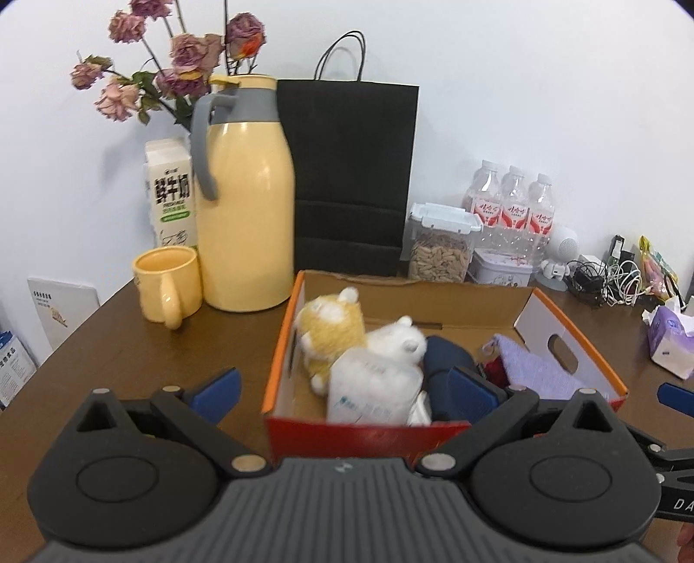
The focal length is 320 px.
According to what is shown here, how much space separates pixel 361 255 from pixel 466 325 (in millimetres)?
208

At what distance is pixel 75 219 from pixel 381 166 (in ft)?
2.701

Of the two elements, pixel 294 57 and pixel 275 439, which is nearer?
pixel 275 439

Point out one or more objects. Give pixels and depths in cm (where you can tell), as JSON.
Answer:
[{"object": "clear plastic packet", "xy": [372, 389]}, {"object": "white plush toy", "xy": [399, 340], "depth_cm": 30.1}, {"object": "black paper bag", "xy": [351, 173], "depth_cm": 48.5}, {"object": "yellow mug", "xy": [167, 285], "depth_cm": 34.7}, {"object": "grey handle", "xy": [201, 148], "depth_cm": 30.3}, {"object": "dark brown wooden bench", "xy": [129, 346], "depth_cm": 33.8}]

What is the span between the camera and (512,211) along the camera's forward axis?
55.2 cm

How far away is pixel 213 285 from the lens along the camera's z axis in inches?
16.46

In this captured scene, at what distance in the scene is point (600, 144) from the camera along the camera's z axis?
503mm

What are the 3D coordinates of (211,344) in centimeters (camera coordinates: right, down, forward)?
(-16.1, 6.6, 36.3)

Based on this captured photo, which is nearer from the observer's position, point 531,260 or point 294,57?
point 294,57

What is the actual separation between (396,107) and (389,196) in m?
0.144

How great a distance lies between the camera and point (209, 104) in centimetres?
28.4

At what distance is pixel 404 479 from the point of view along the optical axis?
5.4cm

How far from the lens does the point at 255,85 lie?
328mm

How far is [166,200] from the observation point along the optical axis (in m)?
0.445

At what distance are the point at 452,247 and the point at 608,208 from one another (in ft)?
1.567

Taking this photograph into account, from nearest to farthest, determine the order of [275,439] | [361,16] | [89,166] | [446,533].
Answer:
[446,533], [275,439], [361,16], [89,166]

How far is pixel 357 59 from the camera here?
48.8 centimetres

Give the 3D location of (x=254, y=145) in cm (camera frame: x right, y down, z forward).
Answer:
(-10.9, -17.4, 35.3)
